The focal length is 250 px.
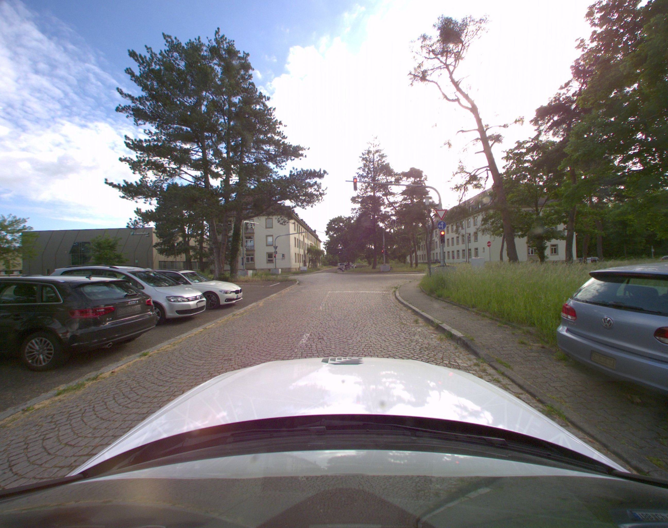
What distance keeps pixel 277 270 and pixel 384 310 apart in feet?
113

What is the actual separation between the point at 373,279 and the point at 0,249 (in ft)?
142

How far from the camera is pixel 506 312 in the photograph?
577 cm

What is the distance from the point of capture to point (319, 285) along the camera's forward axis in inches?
721

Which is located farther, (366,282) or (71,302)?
(366,282)

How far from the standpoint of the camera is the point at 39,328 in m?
4.12

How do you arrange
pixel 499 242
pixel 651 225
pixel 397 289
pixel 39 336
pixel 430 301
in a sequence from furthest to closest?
1. pixel 499 242
2. pixel 651 225
3. pixel 397 289
4. pixel 430 301
5. pixel 39 336

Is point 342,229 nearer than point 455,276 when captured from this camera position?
No

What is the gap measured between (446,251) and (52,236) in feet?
303

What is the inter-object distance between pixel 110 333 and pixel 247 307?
5.67m

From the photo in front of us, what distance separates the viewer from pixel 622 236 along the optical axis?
6222 centimetres

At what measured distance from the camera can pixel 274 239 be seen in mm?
50596

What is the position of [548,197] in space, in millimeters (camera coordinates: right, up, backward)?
(20591, 6334, -24507)

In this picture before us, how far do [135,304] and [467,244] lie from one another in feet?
211

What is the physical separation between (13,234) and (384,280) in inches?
1745

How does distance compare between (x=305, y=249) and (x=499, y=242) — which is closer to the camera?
(x=499, y=242)

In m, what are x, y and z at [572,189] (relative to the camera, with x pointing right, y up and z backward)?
(16.40, 5.05, -17.51)

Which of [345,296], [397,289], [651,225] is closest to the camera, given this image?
[345,296]

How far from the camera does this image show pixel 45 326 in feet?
12.7

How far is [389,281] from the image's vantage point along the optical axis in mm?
21034

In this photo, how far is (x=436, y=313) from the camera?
7023 mm

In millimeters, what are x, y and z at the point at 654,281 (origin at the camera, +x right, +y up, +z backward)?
(3138, -184, -2480)

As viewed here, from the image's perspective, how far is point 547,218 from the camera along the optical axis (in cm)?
2262
